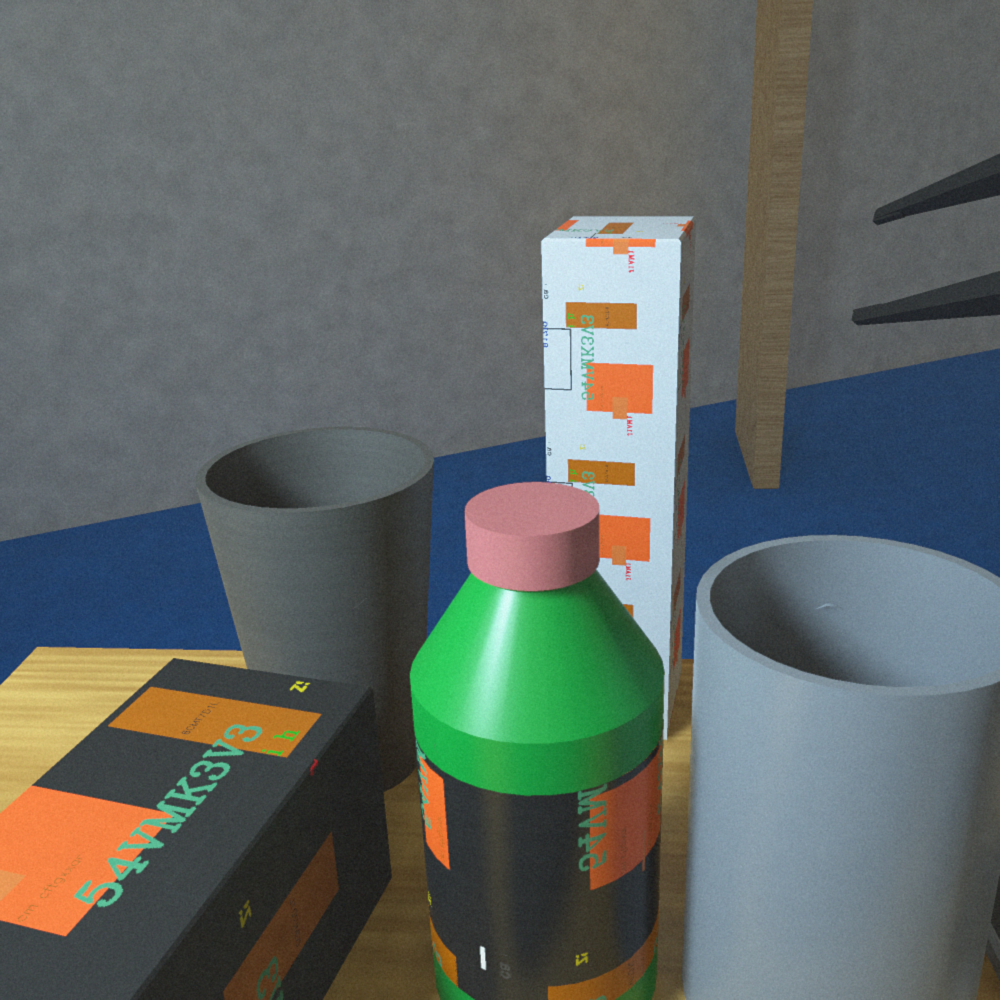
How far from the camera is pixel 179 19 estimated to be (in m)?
2.43

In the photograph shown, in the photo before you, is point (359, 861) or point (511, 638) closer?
point (511, 638)

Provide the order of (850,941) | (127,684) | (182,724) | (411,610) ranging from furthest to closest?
(127,684), (411,610), (182,724), (850,941)

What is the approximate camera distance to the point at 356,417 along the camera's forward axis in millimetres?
2949

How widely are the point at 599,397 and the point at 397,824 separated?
0.500ft

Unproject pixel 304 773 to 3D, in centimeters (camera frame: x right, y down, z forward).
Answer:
(-4.8, 6.7, 26.0)

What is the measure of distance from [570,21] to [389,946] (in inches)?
113.76

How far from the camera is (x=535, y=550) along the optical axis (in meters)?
0.22

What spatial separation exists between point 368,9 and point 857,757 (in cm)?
272.2

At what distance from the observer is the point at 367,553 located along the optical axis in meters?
0.32

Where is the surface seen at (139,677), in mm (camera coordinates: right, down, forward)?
(-147, 72, 433)

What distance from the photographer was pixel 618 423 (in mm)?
338

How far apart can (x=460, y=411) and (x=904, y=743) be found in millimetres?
2895

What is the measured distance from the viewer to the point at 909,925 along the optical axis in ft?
0.74

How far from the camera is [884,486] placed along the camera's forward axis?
2.77 metres

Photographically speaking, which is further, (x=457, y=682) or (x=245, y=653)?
(x=245, y=653)

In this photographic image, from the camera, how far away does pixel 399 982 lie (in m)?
0.29
